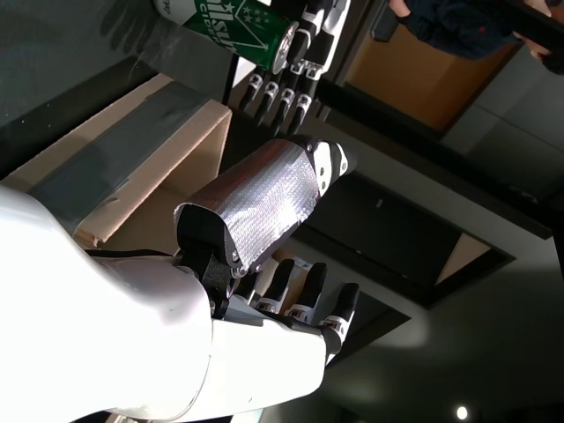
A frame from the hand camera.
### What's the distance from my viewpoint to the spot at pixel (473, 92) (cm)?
Depth: 196.4 cm.

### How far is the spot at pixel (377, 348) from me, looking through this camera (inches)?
Somewhere near 125.0 in.

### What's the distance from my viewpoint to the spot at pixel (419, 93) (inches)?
Estimated at 82.0 in.

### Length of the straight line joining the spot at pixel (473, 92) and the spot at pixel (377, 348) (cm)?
approx 229.6 cm

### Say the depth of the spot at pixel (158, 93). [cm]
Estimated at 37.0 cm.

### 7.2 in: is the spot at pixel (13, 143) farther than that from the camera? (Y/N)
Y.

